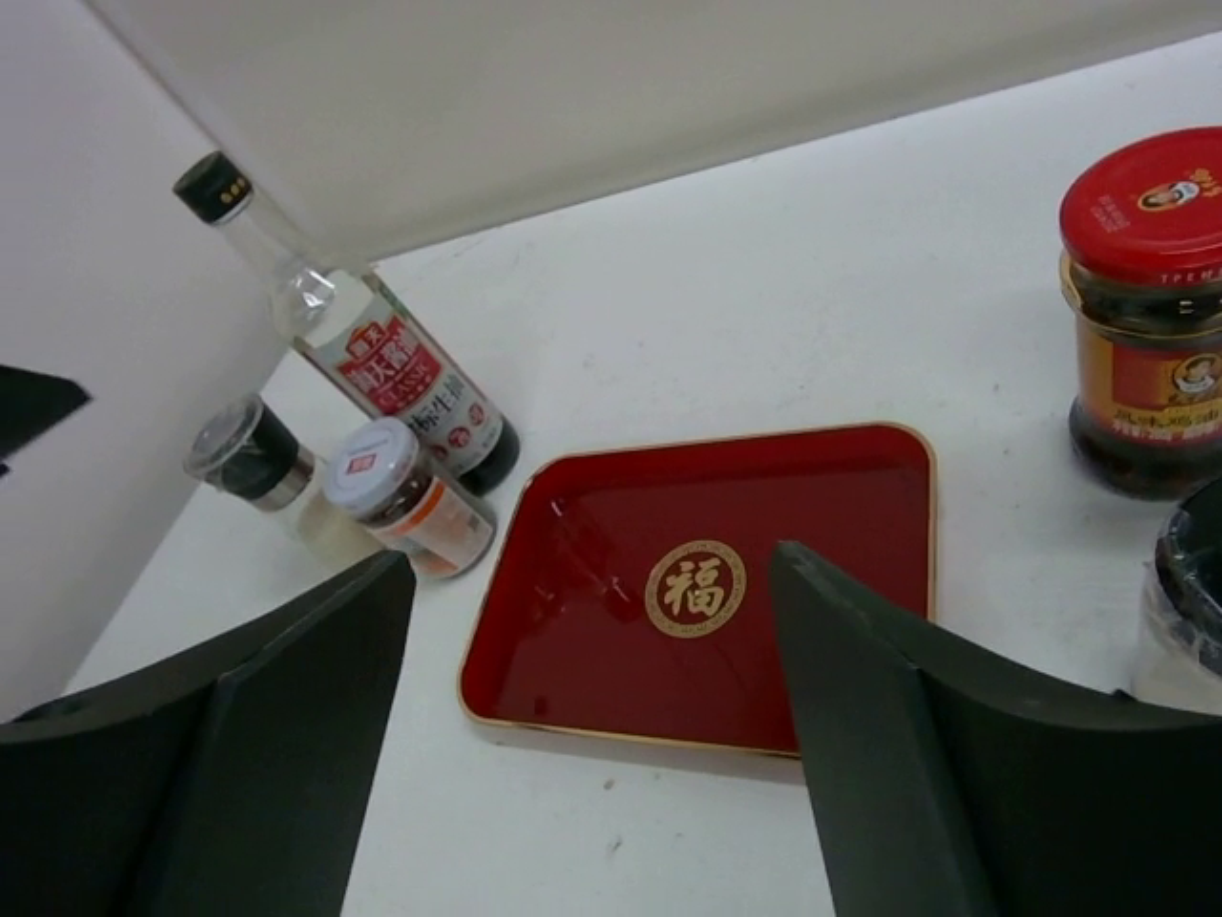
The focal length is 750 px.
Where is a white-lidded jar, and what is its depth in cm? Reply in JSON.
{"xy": [388, 482], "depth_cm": 41.6}
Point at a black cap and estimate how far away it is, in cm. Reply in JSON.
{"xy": [214, 186], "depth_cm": 36.3}
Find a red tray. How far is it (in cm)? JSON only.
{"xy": [625, 619], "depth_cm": 39.7}
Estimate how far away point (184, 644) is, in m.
0.577
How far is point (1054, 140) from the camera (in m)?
0.461
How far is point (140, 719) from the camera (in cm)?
6.8
